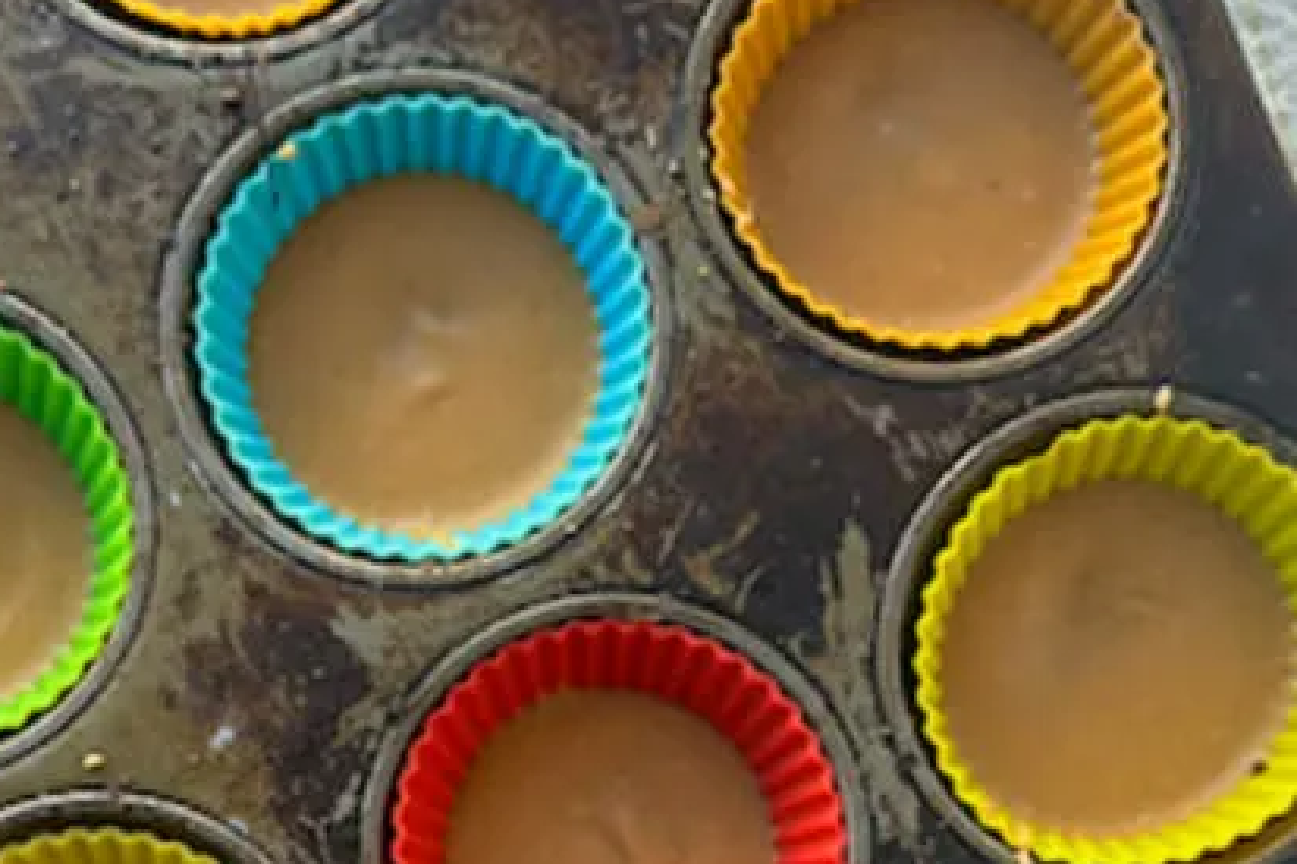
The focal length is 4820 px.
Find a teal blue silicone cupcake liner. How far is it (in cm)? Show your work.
Pixel: (438, 155)
Endpoints: (196, 325), (645, 268)
Apparent size = sqrt((645 - 196)^2 + (325 - 268)^2) = 453 px
Actual size ≈ 7.1 cm
Depth = focal length * actual size / apparent size = 4820 * 7.1 / 453 = 75.5 cm
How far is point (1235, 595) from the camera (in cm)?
76.0
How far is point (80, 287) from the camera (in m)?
0.753
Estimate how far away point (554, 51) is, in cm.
75.2
